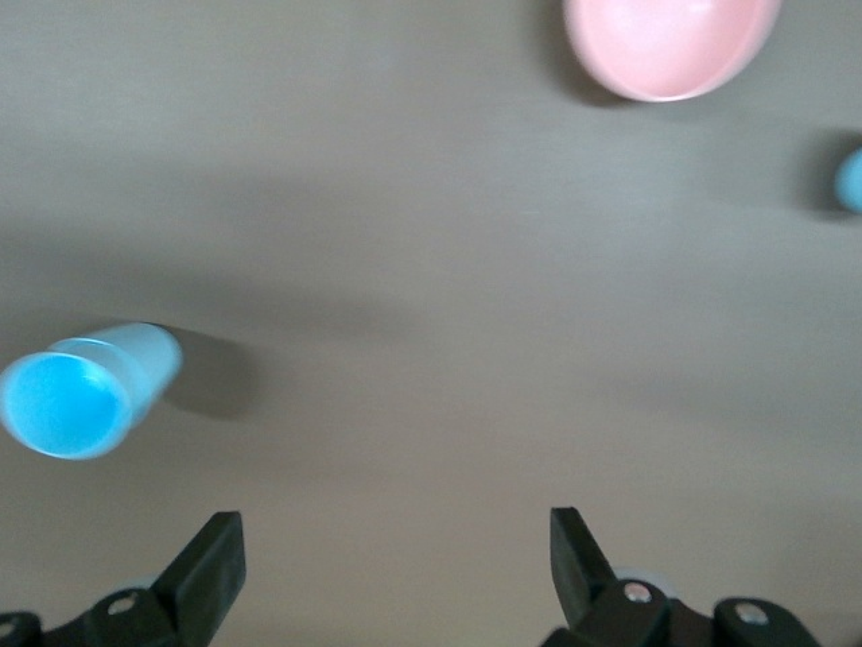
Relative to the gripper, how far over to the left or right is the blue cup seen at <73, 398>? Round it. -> Left: 27 centimetres
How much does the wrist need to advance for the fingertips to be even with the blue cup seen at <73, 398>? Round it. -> ~24 centimetres
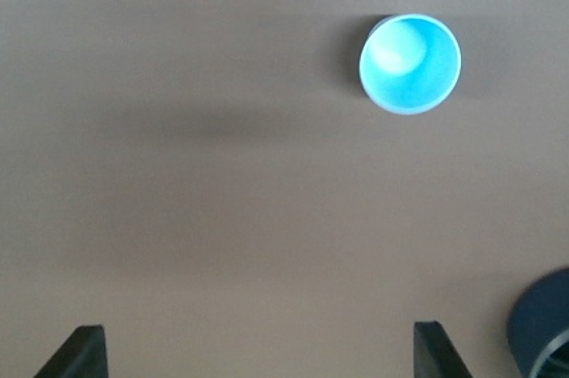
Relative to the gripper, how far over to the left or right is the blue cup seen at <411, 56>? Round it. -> Right: 12 centimetres
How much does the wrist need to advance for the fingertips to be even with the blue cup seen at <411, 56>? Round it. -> ~32 centimetres
